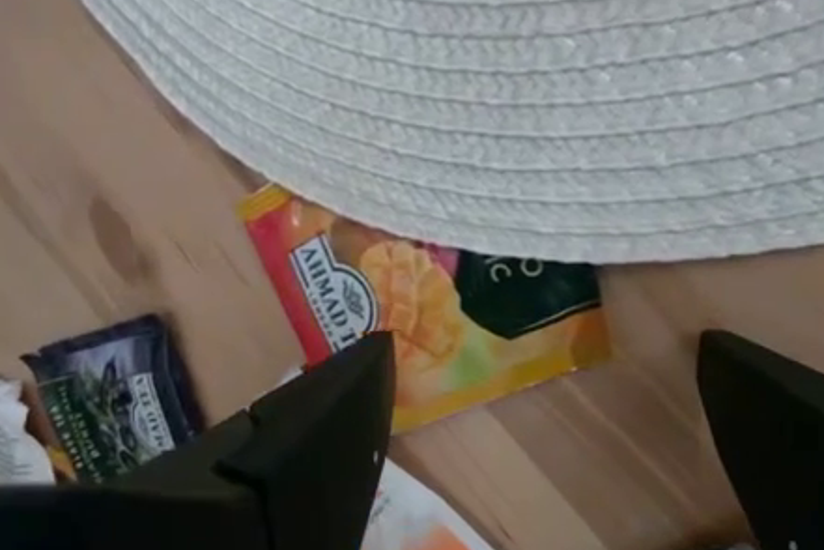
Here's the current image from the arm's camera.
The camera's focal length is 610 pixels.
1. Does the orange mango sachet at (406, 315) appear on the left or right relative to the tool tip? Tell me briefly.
Hmm, left.
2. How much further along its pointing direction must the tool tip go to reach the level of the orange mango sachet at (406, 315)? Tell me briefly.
30 mm from the fingertips.
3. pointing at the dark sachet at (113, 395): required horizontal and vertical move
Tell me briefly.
Roughly 137 mm to the left and 57 mm down.
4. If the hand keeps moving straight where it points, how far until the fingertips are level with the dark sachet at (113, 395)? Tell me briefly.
Roughly 70 mm ahead of the tips.
